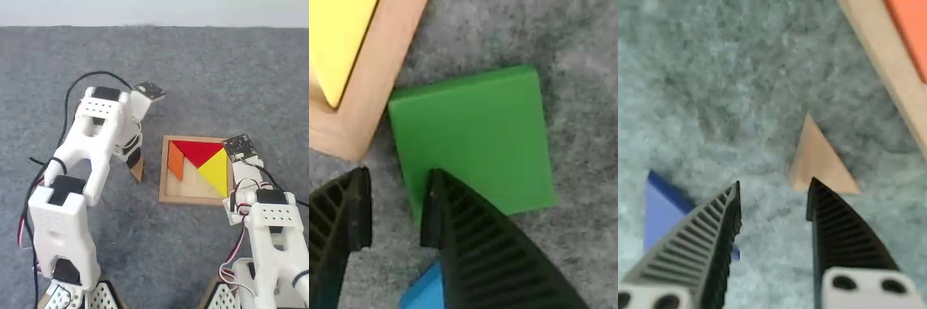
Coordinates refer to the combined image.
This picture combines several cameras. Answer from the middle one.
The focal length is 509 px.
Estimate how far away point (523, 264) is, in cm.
9.3
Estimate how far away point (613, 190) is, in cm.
13.6
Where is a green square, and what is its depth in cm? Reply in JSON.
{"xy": [471, 140], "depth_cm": 12.2}
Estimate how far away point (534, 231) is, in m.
0.137
